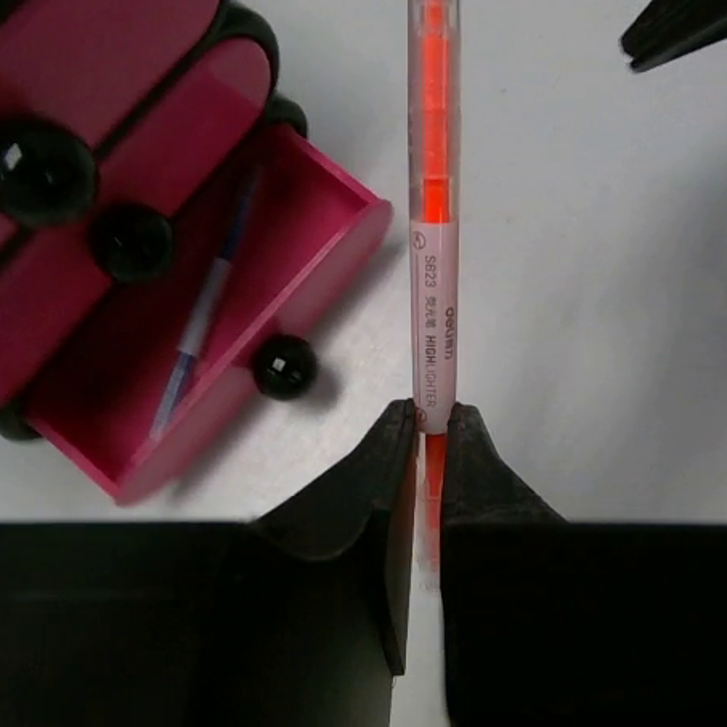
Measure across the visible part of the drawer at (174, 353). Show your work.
Physical size ≈ 17.0 cm
Endpoints: (79, 465), (336, 165)
Size in the image = √((336 - 79)² + (465 - 165)²) = 395 px
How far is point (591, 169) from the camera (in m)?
0.341
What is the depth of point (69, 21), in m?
0.168
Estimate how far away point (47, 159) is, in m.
0.168
